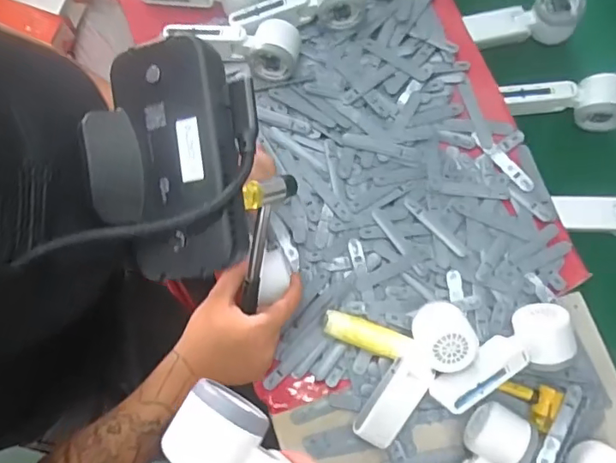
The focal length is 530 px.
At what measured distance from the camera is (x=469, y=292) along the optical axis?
0.611 m

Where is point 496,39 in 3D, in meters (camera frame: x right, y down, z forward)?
(0.245, -0.250, 0.695)

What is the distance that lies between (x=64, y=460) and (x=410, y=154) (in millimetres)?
495

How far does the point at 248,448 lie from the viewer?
0.361 metres

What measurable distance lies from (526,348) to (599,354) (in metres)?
0.111

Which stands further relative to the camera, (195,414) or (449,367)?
(449,367)

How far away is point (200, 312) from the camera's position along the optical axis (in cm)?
54.5

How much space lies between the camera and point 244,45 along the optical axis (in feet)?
2.086

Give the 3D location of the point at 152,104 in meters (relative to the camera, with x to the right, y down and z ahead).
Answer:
(-0.067, -0.055, 0.223)

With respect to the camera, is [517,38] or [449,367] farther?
[517,38]

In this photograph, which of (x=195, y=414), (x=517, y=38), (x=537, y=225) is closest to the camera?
(x=195, y=414)

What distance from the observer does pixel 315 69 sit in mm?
667

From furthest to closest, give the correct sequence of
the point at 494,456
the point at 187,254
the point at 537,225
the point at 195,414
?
the point at 537,225 > the point at 494,456 > the point at 195,414 > the point at 187,254

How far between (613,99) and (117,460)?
26.87 inches

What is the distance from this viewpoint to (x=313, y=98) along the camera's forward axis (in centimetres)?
64.8

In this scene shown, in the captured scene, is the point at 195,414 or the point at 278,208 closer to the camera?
the point at 195,414

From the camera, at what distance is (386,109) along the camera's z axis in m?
0.643

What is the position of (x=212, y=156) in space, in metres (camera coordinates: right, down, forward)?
(-0.040, -0.031, 0.219)

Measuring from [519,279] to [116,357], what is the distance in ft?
1.695

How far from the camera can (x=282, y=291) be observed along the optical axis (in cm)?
57.7

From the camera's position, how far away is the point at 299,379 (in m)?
0.604

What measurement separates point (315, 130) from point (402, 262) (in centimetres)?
19.0

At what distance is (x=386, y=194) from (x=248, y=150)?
43.2 cm
